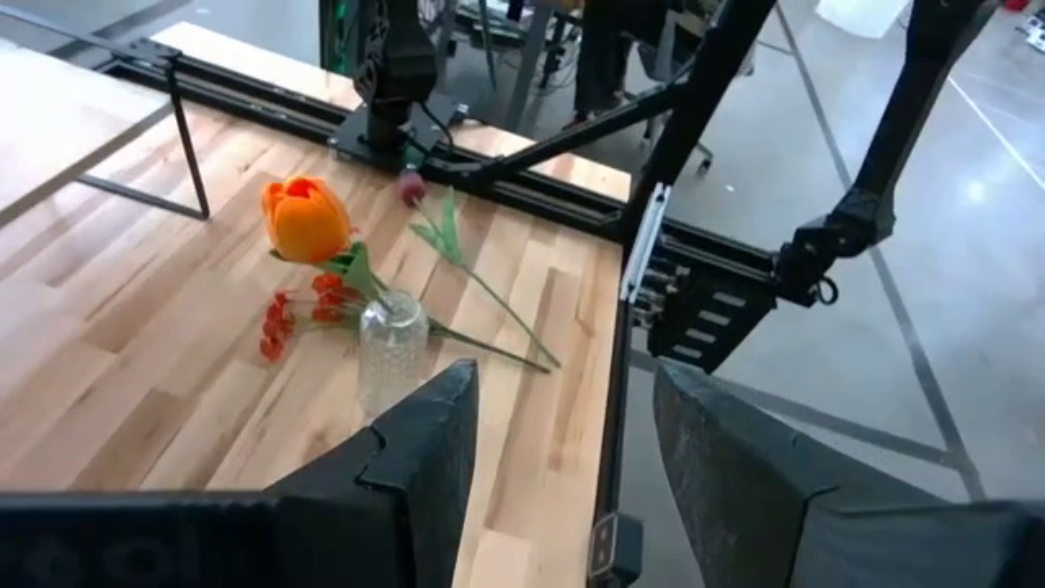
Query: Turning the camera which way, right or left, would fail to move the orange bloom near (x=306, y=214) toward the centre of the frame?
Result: Right
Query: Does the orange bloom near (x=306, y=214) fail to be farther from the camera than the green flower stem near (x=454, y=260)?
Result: Yes
